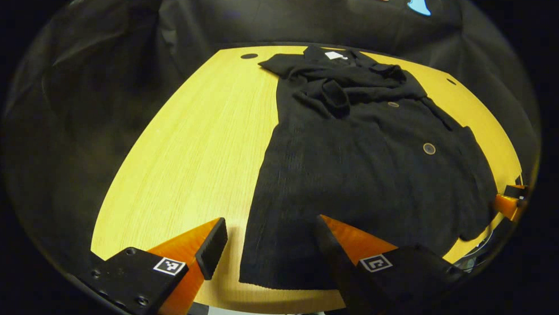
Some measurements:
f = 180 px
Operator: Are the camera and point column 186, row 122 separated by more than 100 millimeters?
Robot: yes
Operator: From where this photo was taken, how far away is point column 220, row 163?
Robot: Close to 213 millimeters.
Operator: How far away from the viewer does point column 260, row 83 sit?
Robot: Its depth is about 337 millimeters.
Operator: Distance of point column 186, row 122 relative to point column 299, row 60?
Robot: About 312 millimeters apart.
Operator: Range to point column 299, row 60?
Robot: Close to 380 millimeters.
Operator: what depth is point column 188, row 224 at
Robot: Depth: 163 millimeters.
